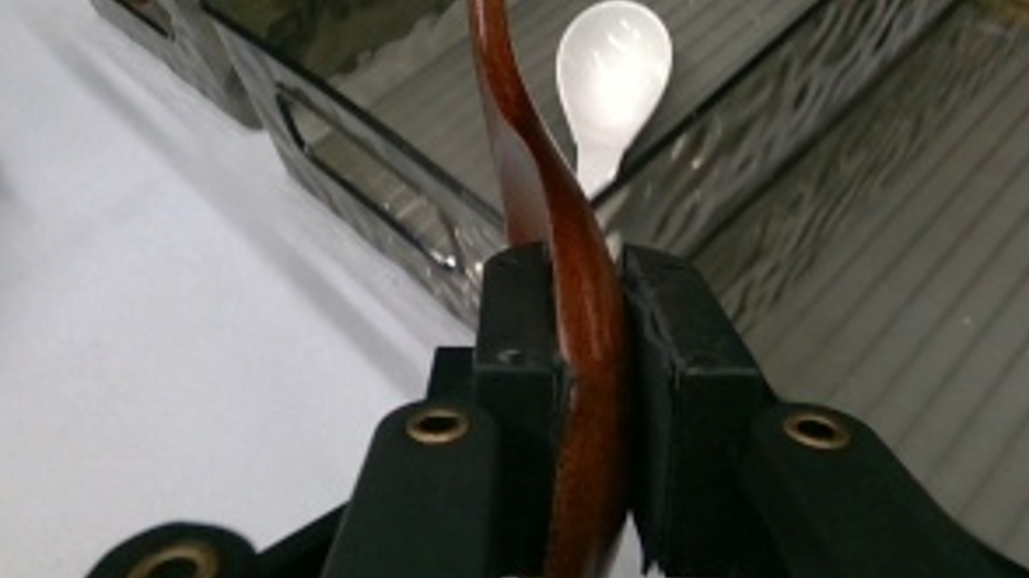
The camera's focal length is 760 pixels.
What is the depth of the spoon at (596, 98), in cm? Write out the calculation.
Actual span ~ 3.5 cm
Edge pixels: (561, 98), (659, 98)
Apparent span = 659 - 561 = 98 px
Depth = focal length * actual span / apparent span = 760 * 3.5 / 98 = 27.1 cm
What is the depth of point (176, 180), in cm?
30.1
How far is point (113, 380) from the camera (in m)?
0.247
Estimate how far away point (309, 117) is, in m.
0.235
